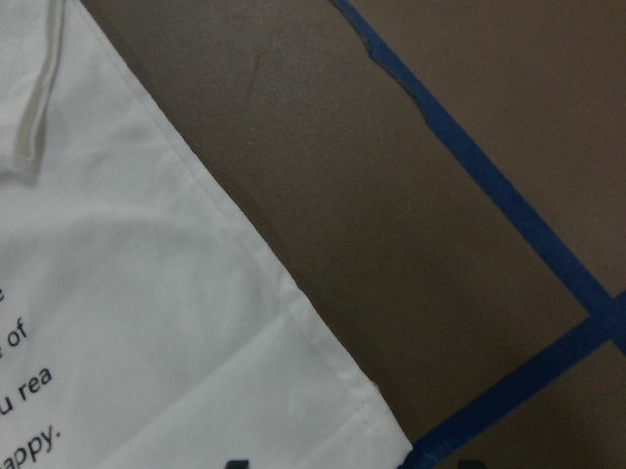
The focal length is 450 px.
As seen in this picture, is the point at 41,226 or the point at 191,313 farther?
the point at 41,226

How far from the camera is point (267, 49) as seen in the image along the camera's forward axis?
0.208 meters

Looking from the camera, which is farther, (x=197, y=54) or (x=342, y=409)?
(x=197, y=54)

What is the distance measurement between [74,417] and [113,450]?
22 millimetres

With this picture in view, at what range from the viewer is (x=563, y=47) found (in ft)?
0.607

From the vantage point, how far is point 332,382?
17.0cm

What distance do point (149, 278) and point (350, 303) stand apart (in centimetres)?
8.5

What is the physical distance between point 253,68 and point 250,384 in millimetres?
137

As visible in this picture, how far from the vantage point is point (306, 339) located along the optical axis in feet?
0.572

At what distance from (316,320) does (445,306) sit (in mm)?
50

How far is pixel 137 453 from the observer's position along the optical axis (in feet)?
0.578

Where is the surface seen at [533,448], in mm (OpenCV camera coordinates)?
(76, 75, 157)

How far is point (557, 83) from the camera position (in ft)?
0.598

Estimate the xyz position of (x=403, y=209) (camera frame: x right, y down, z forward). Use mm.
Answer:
(36, -9, 182)

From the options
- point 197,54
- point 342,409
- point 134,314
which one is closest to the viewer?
point 342,409

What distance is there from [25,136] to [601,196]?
0.255 m

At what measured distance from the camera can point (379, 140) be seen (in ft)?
0.623

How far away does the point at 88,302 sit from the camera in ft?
0.633

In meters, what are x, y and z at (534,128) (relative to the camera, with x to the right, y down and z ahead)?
(0.088, -0.042, 0.180)

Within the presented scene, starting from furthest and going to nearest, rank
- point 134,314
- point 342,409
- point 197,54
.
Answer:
point 197,54
point 134,314
point 342,409

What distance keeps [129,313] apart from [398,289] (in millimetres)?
111

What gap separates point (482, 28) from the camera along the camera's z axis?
19.2 cm
